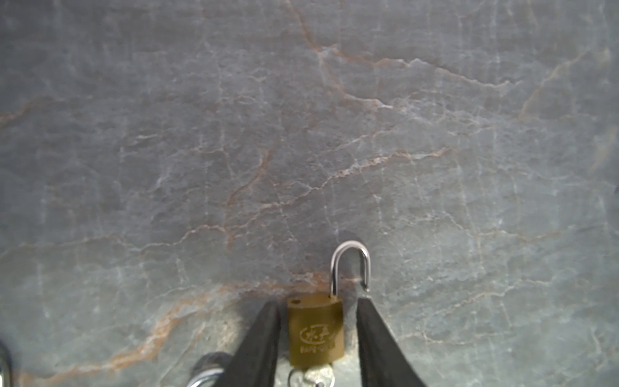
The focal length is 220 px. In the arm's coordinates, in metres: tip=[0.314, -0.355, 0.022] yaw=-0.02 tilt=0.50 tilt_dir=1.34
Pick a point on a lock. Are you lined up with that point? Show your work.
Lock: pixel (316, 332)
Going straight down, the gripper lands at: (311, 316)
Error right in the picture ≈ 0.001 m
Error up in the picture ≈ -0.005 m
Picture right, in the arm's axes = (cos(yaw), sin(yaw)) = (cos(-0.02), sin(-0.02)) = (1.000, -0.020)
Picture up, in the arm's axes = (-sin(yaw), cos(yaw)) = (0.020, 1.000)
Move = error right × picture right + error up × picture up = 0.001 × (1.000, -0.020) + (-0.005) × (0.020, 1.000) = (0.001, -0.005) m
Goal = tip + move = (0.314, -0.355) + (0.001, -0.005) = (0.315, -0.360) m
Distance to move = √(0.001² + (-0.005)²) = 0.005 m
Lined up (within 0.02 m)? 0.005 < 0.02, so yes
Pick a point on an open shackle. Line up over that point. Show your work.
Open shackle: pixel (352, 244)
Going straight down, the gripper lands at: (311, 316)
Error right in the picture ≈ 0.020 m
Error up in the picture ≈ 0.026 m
Picture right, in the arm's axes = (cos(yaw), sin(yaw)) = (cos(-0.02), sin(-0.02)) = (1.000, -0.020)
Picture up, in the arm's axes = (-sin(yaw), cos(yaw)) = (0.020, 1.000)
Move = error right × picture right + error up × picture up = 0.020 × (1.000, -0.020) + 0.026 × (0.020, 1.000) = (0.021, 0.026) m
Goal = tip + move = (0.314, -0.355) + (0.021, 0.026) = (0.335, -0.329) m
Distance to move = √(0.021² + 0.026²) = 0.033 m
Lined up already (within 0.02 m)? 0.033 ≥ 0.02, so no
